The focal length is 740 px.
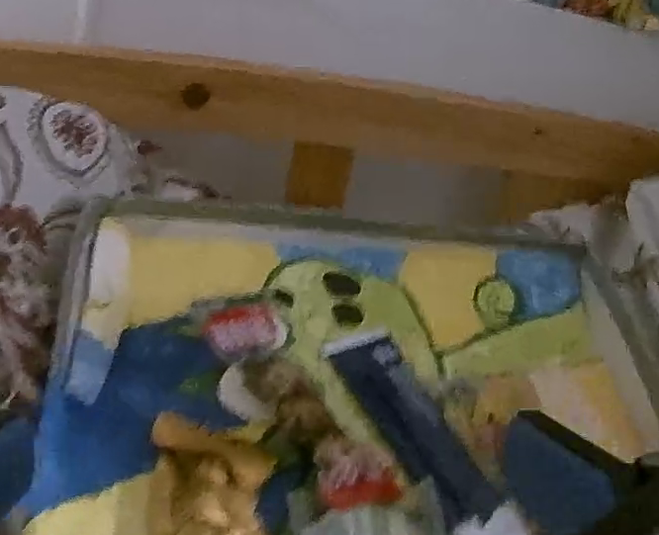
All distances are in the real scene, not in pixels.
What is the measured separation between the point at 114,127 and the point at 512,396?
1.055ft

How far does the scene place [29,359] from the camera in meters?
0.342

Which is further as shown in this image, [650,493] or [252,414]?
[252,414]

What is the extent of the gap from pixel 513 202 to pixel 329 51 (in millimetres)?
202

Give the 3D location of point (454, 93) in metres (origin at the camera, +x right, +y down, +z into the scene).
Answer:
(0.102, -0.138, 0.570)

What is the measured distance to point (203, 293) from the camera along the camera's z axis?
0.430m

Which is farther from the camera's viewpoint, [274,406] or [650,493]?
[274,406]

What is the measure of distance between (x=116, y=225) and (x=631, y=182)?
0.450m

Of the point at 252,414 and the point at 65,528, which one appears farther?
the point at 252,414

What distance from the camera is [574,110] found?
66.0 centimetres

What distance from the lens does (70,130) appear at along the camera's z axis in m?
0.453

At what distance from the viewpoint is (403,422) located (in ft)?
1.294

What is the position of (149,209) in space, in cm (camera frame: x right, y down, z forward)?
(-11.0, -3.6, 43.9)

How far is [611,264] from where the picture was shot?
0.551 meters

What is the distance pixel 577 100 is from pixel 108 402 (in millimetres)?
513

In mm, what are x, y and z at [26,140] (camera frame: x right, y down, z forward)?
(-186, -78, 420)

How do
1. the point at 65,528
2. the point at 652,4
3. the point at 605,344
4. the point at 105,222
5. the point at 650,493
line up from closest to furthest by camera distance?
1. the point at 650,493
2. the point at 65,528
3. the point at 105,222
4. the point at 605,344
5. the point at 652,4

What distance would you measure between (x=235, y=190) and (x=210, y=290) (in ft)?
0.517

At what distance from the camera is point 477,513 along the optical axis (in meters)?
0.355

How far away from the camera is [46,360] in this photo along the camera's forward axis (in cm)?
34.9

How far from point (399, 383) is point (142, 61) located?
29.1 centimetres

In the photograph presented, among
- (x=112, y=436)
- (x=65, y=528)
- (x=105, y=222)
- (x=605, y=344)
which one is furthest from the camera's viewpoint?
(x=605, y=344)

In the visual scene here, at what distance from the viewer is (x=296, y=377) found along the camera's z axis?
0.384 metres
